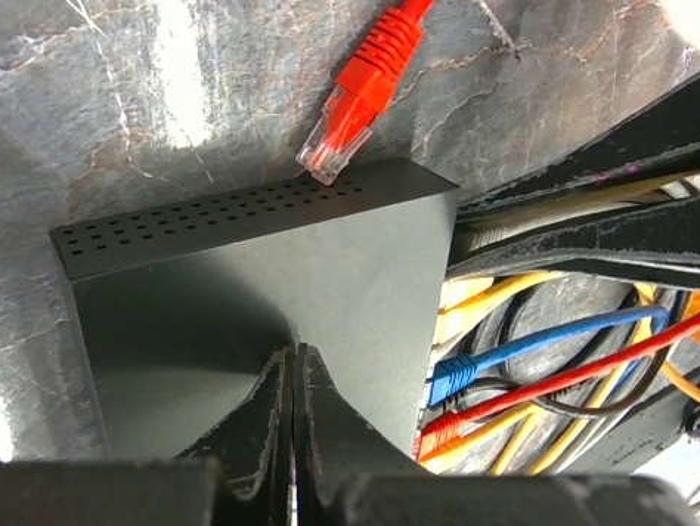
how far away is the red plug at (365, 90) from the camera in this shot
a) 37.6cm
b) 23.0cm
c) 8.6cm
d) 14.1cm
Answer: d
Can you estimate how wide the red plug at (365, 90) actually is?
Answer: 1.4cm
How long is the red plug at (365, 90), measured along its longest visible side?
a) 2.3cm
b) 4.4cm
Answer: b
